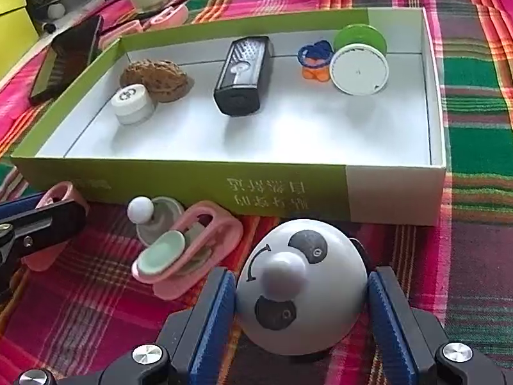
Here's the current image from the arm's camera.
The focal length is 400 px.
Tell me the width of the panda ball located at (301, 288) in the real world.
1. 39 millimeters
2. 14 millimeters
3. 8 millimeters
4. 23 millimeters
1. 39 millimeters
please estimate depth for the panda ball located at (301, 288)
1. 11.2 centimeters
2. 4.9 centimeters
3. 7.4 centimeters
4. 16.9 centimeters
1. 11.2 centimeters
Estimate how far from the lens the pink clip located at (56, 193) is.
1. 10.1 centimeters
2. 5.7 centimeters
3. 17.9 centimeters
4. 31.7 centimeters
3. 17.9 centimeters
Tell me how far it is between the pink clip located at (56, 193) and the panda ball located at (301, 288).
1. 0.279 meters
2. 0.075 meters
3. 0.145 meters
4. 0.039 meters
3. 0.145 meters
